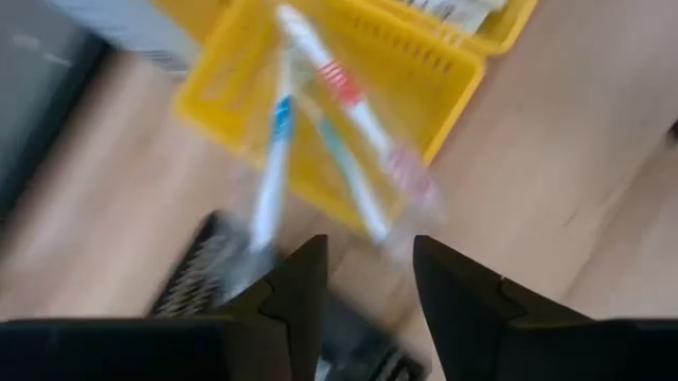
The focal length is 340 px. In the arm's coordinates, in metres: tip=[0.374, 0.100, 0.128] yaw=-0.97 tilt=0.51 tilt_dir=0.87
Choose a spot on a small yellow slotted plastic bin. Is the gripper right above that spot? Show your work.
Small yellow slotted plastic bin: pixel (420, 75)
Where the gripper would land: (385, 247)
Error right in the picture ≈ 0.024 m
Error up in the picture ≈ 0.106 m
Picture right, in the arm's axes = (cos(yaw), sin(yaw)) = (cos(-0.97), sin(-0.97)) = (0.565, -0.825)
Picture up, in the arm's axes = (-sin(yaw), cos(yaw)) = (0.825, 0.565)
Move = error right × picture right + error up × picture up = 0.024 × (0.565, -0.825) + 0.106 × (0.825, 0.565) = (0.101, 0.040) m
New position = tip + move = (0.374, 0.100) + (0.101, 0.040) = (0.475, 0.140) m
Distance to move = √(0.101² + 0.040²) = 0.109 m
Lined up (within 0.02 m)? 0.109 ≥ 0.02, so no
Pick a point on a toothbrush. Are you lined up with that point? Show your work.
Toothbrush: pixel (267, 216)
Where the gripper would land: (385, 247)
Error right in the picture ≈ -0.058 m
Error up in the picture ≈ 0.017 m
Picture right, in the arm's axes = (cos(yaw), sin(yaw)) = (cos(-0.97), sin(-0.97)) = (0.565, -0.825)
Picture up, in the arm's axes = (-sin(yaw), cos(yaw)) = (0.825, 0.565)
Move = error right × picture right + error up × picture up = -0.058 × (0.565, -0.825) + 0.017 × (0.825, 0.565) = (-0.019, 0.057) m
New position = tip + move = (0.374, 0.100) + (-0.019, 0.057) = (0.355, 0.157) m
Distance to move = √((-0.019)² + 0.057²) = 0.060 m
Lined up (within 0.02 m)? 0.060 ≥ 0.02, so no
